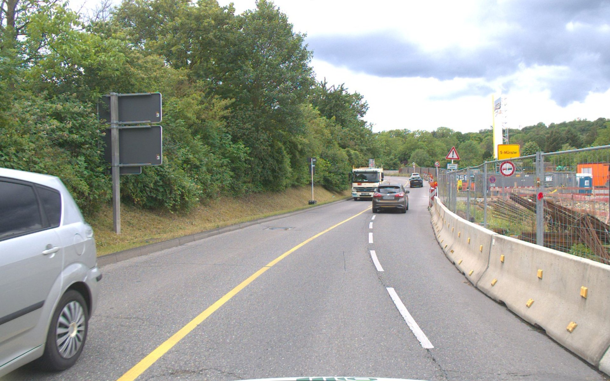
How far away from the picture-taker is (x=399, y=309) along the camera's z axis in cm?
652

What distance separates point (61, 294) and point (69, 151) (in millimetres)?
9215

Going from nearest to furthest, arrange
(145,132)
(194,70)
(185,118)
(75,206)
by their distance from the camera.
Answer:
(75,206) → (145,132) → (185,118) → (194,70)

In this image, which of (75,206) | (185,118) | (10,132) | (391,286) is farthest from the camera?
(185,118)

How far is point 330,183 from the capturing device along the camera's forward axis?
46936 millimetres

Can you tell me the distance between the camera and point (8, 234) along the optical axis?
418 cm

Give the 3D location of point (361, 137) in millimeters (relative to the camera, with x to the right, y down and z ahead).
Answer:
(6350, -5869, 63248)

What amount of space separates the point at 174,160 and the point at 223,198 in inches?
192

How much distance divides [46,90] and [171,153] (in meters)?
4.85

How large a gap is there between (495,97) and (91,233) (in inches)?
1747

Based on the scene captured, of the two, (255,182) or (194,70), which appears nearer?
(194,70)

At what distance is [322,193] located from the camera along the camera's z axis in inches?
1694

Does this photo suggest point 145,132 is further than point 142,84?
No

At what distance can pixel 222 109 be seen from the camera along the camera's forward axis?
26.4 metres

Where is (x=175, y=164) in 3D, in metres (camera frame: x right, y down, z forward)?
(-4.63, -0.76, 17.67)

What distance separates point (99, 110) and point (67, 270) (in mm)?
10878

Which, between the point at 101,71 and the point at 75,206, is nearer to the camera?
the point at 75,206

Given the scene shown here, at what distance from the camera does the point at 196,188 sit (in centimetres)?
1828

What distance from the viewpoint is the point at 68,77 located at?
1438 cm

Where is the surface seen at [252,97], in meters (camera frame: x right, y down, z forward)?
(-2.99, -4.44, 26.47)

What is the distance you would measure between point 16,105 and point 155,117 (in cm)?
364

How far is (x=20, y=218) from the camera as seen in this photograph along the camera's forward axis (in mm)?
4186

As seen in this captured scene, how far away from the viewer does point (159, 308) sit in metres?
6.28
